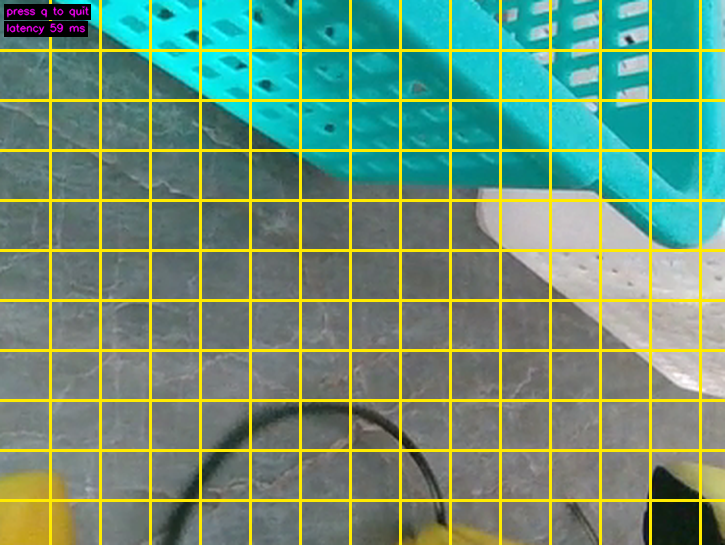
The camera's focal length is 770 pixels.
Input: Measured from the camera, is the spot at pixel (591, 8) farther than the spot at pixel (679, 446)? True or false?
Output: false
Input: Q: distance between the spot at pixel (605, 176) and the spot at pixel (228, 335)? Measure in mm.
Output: 112 mm
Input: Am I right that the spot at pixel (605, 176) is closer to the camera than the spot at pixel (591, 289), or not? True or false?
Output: true
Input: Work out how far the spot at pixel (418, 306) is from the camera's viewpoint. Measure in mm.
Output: 274 mm
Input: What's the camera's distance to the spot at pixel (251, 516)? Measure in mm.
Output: 209 mm
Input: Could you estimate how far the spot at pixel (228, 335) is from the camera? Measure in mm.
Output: 212 mm
